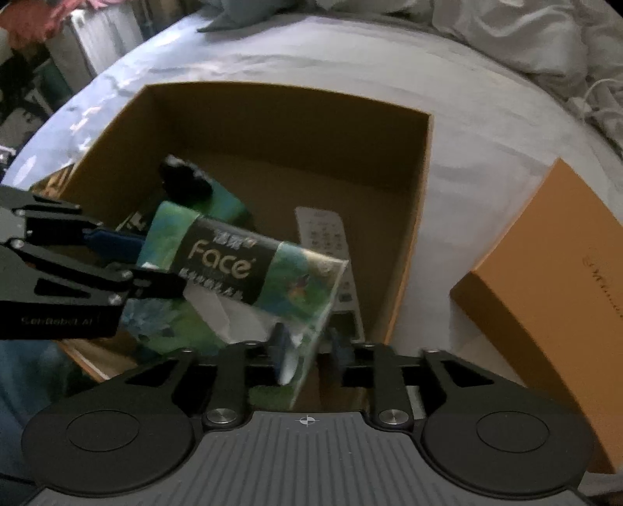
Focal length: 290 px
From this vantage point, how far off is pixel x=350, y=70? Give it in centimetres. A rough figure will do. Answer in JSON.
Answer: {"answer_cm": 49}
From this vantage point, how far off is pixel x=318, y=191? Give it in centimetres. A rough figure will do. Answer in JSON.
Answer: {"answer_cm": 34}
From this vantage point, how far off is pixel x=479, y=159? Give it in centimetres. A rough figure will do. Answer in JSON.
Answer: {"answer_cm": 37}
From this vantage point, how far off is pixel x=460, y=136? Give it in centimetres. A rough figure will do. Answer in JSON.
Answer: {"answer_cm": 40}
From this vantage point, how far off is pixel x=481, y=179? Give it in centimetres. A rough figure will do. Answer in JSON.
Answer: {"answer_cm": 35}
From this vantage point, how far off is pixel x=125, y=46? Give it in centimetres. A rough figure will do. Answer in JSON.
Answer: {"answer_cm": 85}
